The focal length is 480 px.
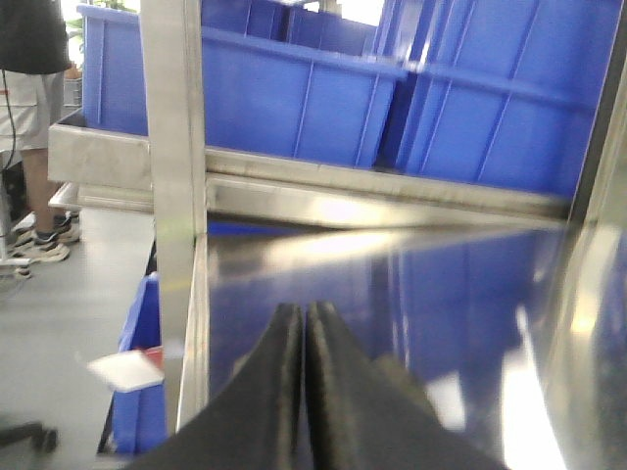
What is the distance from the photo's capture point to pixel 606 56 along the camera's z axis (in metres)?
0.71

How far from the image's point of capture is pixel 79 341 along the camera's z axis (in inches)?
67.96

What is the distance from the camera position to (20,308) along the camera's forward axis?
1.87m

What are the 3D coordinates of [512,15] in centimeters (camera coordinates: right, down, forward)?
(30.6, -29.0, 69.8)

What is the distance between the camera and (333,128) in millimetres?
746

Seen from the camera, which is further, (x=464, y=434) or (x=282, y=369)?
(x=464, y=434)

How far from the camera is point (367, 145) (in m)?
0.76

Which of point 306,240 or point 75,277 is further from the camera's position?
point 75,277

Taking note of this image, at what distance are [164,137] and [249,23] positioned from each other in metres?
0.43

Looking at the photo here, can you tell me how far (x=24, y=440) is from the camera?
53.09 inches

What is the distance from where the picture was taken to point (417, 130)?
743mm

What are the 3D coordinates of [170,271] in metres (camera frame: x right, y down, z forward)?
(-0.169, 0.072, 0.640)

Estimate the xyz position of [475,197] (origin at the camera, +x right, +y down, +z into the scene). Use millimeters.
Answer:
(267, -30, 737)

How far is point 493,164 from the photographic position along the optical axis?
779 mm

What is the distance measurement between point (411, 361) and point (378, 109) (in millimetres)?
440

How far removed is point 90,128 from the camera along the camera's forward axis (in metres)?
0.72

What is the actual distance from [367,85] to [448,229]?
24.1 cm

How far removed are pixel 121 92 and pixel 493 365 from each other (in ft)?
1.93

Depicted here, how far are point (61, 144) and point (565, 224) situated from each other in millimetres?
716

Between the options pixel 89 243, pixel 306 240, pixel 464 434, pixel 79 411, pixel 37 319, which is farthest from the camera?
pixel 89 243

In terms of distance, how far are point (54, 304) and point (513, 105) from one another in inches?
71.17

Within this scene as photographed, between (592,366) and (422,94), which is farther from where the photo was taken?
(422,94)

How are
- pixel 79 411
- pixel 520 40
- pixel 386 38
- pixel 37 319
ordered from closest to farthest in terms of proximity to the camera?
pixel 520 40 < pixel 386 38 < pixel 79 411 < pixel 37 319
